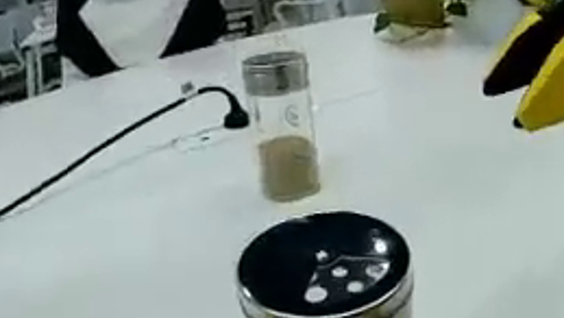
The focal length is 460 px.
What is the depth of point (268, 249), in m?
0.142
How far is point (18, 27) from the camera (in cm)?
340.1
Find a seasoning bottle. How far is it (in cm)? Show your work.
Pixel: (273, 75)
Endpoints: (255, 129), (313, 121)
Size in pixels = sqrt((313 - 255)^2 + (129 - 121)^2) = 59 px
Actual size: about 4.9 cm
Depth = focal length * actual size / size in pixels = 460 * 4.9 / 59 = 38.2 cm
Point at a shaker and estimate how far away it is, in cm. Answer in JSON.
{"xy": [321, 279], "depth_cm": 12.7}
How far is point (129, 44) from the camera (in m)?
1.105
